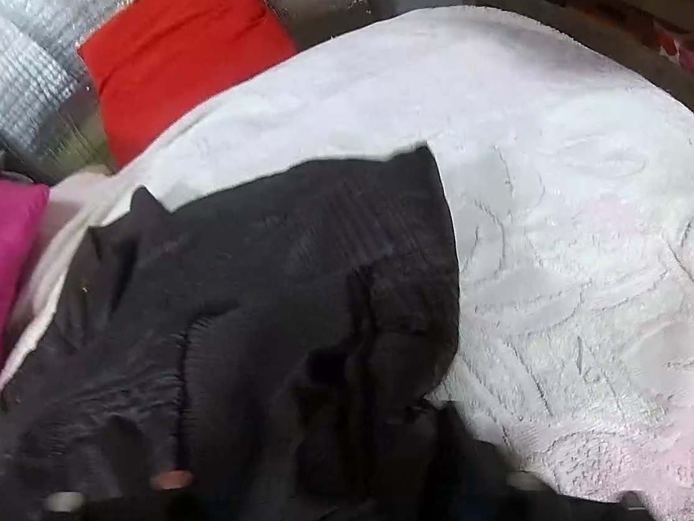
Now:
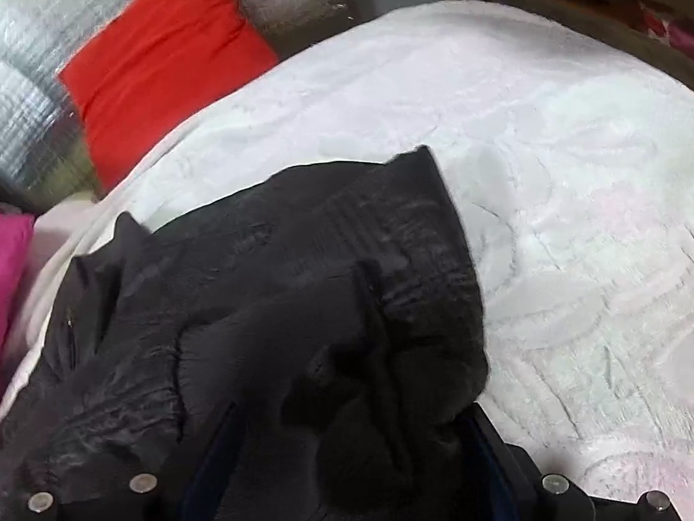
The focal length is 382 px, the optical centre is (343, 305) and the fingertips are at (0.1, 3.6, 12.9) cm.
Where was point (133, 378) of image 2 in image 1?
[143, 362]
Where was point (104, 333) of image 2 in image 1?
[118, 302]
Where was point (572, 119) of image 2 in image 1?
[570, 131]
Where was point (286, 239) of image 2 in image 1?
[297, 229]
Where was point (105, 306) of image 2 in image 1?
[120, 276]
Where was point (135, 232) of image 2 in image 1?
[152, 207]
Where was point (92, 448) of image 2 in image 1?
[100, 421]
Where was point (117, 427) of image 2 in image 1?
[126, 406]
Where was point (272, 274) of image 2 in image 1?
[280, 263]
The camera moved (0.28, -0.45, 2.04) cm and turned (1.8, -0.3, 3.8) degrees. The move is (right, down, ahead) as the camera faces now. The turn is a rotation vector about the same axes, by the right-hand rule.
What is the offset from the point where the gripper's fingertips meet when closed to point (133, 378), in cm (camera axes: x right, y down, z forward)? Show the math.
In image 1: (143, 362)
Lens distortion: too large to triangulate
Depth ≈ 14.4 cm
Right of the camera ≈ -9.0 cm
Down from the camera ≈ 3.1 cm
From the fingertips = (right, down, depth) − fingertips = (-9.0, 3.1, 14.4) − (0.1, 3.6, 12.9) = (-9.1, -0.5, 1.5) cm
Between the fingers? no
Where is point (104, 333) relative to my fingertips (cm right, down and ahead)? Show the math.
In image 1: (118, 302)
Lens distortion: too large to triangulate
Depth ≈ 23.4 cm
Right of the camera ≈ -17.1 cm
Down from the camera ≈ 2.0 cm
From the fingertips = (right, down, depth) − fingertips = (-17.1, 2.0, 23.4) − (0.1, 3.6, 12.9) = (-17.2, -1.6, 10.5) cm
Between the fingers? no
